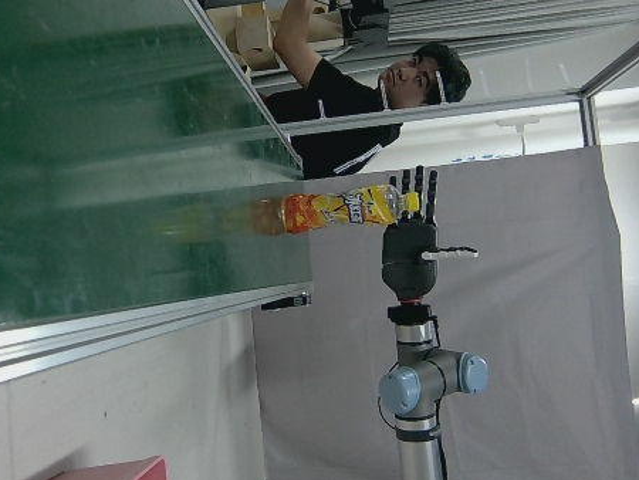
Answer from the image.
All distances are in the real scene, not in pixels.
From the spot at (605,235) to the spot at (462,232) it is 35 centimeters.
The depth of the spot at (605,235) is 168 centimeters.
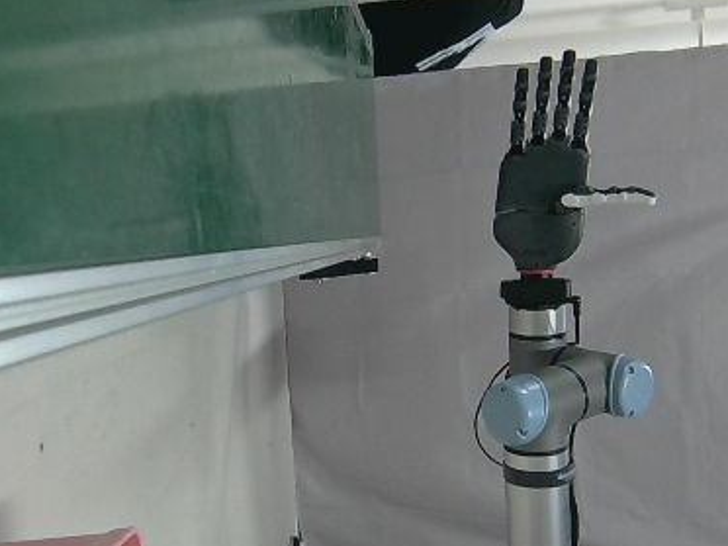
From the spot at (57,239) to the spot at (30,374) it is 45 centimeters.
The depth of the spot at (568,318) is 119 centimeters.
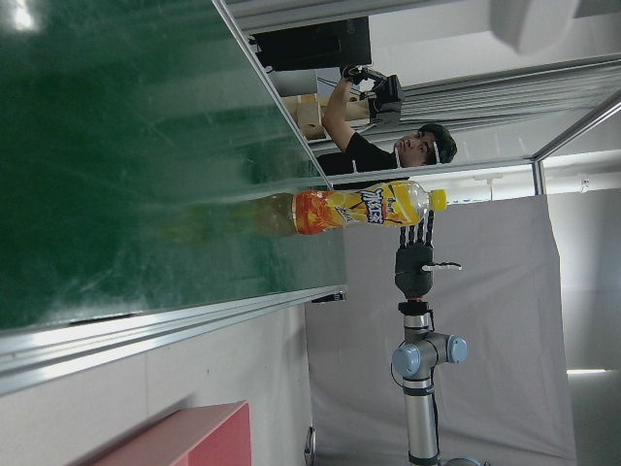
From the spot at (223,269) to the spot at (15,138) it is 20 centimeters.
The depth of the spot at (511,207) is 166 centimeters.
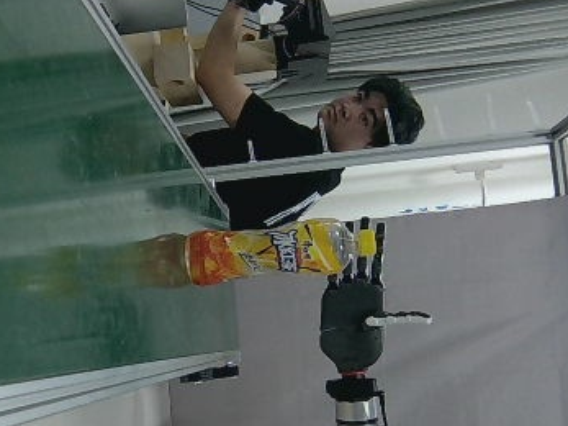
From the spot at (31,79) to the spot at (236,107) it is 158 centimeters.
The depth of the spot at (117,390) is 50 centimeters.
